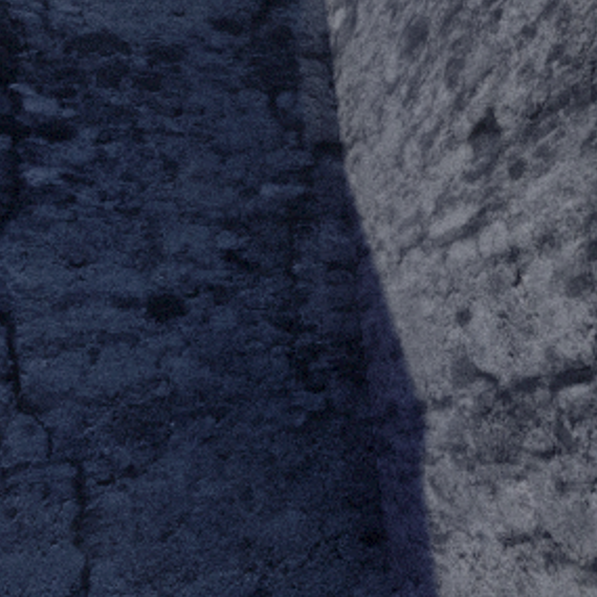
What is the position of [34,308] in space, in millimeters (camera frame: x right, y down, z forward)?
(-1263, 40, 3469)

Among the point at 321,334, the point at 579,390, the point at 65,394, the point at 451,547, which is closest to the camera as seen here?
the point at 579,390

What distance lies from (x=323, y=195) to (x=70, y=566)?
7.63 ft

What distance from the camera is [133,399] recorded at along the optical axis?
3481 mm

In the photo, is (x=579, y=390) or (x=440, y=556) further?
(x=440, y=556)

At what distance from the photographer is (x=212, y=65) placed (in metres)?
4.11

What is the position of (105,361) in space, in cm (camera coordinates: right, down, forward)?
(-93, 30, 350)

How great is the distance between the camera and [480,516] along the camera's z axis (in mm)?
2716

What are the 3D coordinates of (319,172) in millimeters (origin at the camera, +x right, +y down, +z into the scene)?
(147, -781, 4109)

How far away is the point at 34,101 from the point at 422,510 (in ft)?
9.59

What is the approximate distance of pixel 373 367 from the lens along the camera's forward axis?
12.3 feet

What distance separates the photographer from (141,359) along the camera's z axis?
354 centimetres

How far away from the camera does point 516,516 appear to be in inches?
97.6

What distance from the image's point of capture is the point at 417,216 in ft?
10.5

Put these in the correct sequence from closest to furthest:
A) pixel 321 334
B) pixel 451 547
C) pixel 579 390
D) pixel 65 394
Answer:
1. pixel 579 390
2. pixel 451 547
3. pixel 65 394
4. pixel 321 334

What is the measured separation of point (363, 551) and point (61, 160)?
2604 mm

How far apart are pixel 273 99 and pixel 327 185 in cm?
64

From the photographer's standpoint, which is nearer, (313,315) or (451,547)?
(451,547)

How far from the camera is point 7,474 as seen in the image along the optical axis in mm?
3253

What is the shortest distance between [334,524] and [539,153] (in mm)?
2214

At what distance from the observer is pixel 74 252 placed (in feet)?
11.8

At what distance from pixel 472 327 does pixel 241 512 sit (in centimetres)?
154
